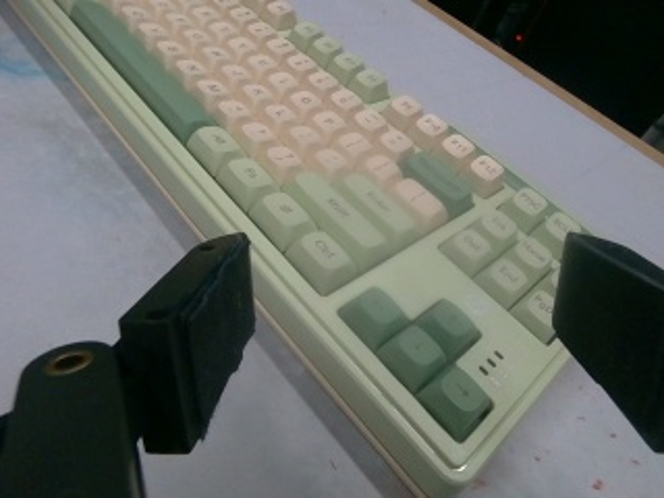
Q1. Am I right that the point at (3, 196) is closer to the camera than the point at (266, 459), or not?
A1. no

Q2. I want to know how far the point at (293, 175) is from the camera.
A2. 19.2 centimeters

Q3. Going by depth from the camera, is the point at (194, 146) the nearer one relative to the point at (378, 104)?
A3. yes

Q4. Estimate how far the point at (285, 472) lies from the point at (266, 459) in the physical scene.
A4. 0.7 centimeters

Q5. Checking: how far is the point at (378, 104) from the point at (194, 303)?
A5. 20.4 centimeters

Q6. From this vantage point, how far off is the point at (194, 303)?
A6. 7.3 centimeters

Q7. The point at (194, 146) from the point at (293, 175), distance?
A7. 4.3 centimeters

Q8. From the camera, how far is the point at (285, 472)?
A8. 13.8 centimeters

